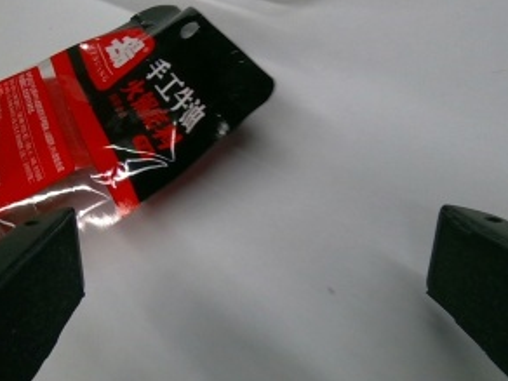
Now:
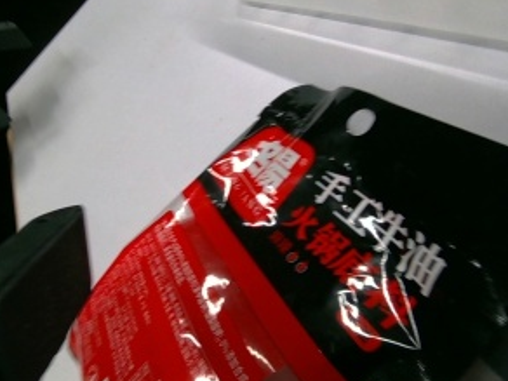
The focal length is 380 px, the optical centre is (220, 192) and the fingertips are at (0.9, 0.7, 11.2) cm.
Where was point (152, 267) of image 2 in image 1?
[9, 101]
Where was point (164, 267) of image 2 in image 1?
[20, 101]
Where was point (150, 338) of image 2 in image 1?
out of view
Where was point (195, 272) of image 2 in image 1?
[44, 107]
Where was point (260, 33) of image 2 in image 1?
out of view
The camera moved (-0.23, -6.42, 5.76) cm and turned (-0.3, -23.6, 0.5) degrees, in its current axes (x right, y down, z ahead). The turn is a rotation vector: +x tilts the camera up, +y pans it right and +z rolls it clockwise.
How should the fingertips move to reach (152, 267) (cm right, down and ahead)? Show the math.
Match in image 1: (9, 101)
Lens distortion: small
Without the rotation = (9, 101) rotated by (0.3, 23.6, -0.5) degrees = (183, 111)
Parallax in y = 111 - 267 = -156 px
Pixels from centre = 111 - 192 = -81 px
Depth = (focal length × move down - pixels from centre × move ahead) / parallax = (380 × (-6.42) - (-81) × 5.76) / (-156) = (-2439.6 - (-466.56)) / (-156) = -1973.04 / (-156) = 12.6 cm
Right of the camera = (x - centre x) × depth / focal length = (152 - 220) × 12.6 / 380 = -2.3 cm
Down from the camera = (y - centre y) × depth / focal length = (267 - 192) × 12.6 / 380 = 2.5 cm
From the fingertips = (right, down, depth) - fingertips = (-2.3, 2.5, 12.6) - (0.9, 0.7, 11.2) = (-3.2, 1.8, 1.4) cm
Between the fingers? no
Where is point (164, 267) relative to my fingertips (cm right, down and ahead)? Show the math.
Match in image 1: (20, 101)
Lens distortion: small
Without the rotation = (20, 101) rotated by (0.3, 23.6, -0.5) degrees = (192, 110)
Parallax in y = 110 - 267 = -157 px
Pixels from centre = 110 - 192 = -82 px
Depth = (focal length × move down - pixels from centre × move ahead) / parallax = (380 × (-6.42) - (-82) × 5.76) / (-157) = (-2439.6 - (-472.32)) / (-157) = -1967.28 / (-157) = 12.5 cm
Right of the camera = (x - centre x) × depth / focal length = (164 - 220) × 12.5 / 380 = -1.8 cm
Down from the camera = (y - centre y) × depth / focal length = (267 - 192) × 12.5 / 380 = 2.5 cm
From the fingertips = (right, down, depth) - fingertips = (-1.8, 2.5, 12.5) - (0.9, 0.7, 11.2) = (-2.7, 1.8, 1.3) cm
Between the fingers? no
